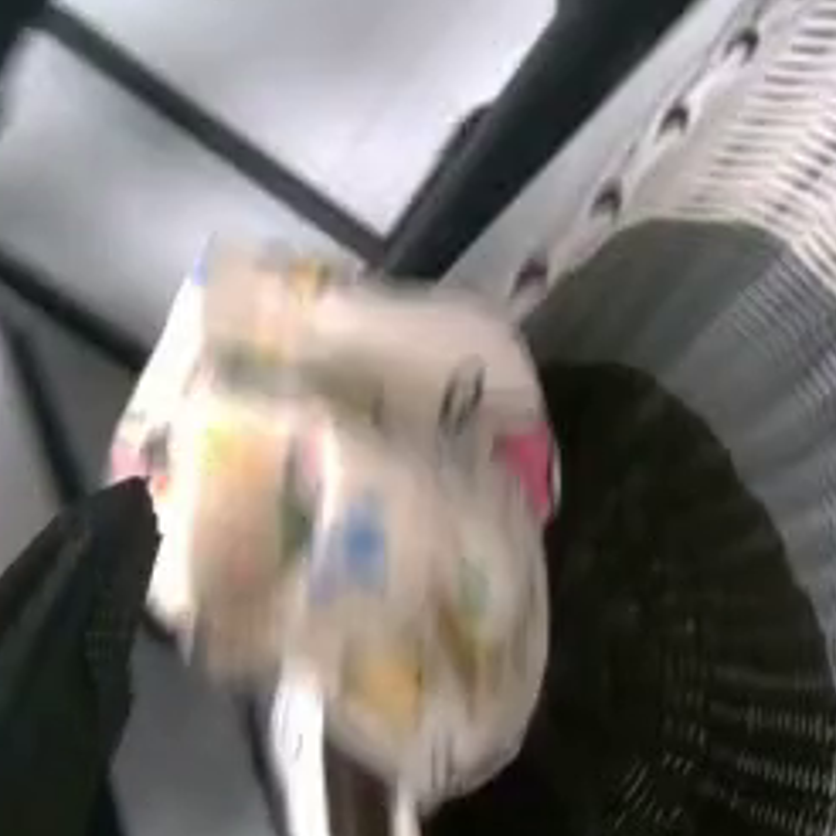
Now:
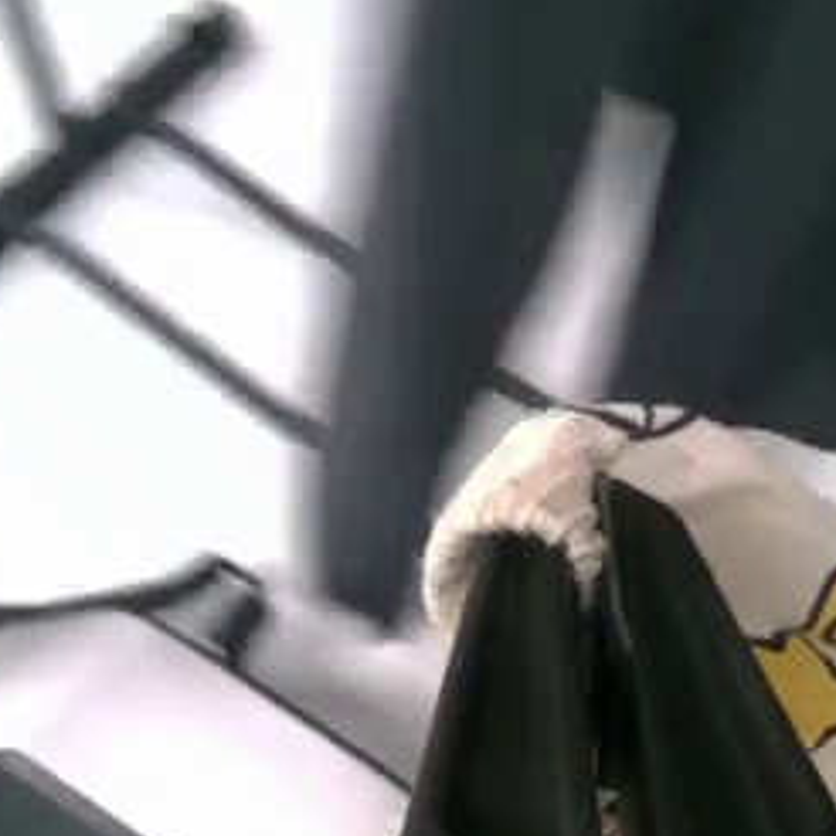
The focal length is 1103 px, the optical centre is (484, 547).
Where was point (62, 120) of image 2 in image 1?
out of view
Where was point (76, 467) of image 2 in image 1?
out of view
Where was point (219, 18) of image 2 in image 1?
out of view
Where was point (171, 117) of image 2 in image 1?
out of view
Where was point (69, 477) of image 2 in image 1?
out of view
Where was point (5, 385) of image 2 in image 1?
out of view
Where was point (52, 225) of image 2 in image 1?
out of view
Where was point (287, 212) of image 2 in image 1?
out of view
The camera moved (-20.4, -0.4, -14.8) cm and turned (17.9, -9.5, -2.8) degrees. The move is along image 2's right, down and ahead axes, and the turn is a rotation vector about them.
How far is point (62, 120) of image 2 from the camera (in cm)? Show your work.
Same point in image 1: out of view, so can't triangulate
Estimated depth ≈ 86.3 cm
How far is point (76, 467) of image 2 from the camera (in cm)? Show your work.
Same point in image 1: out of view, so can't triangulate
Estimated depth ≈ 84.6 cm
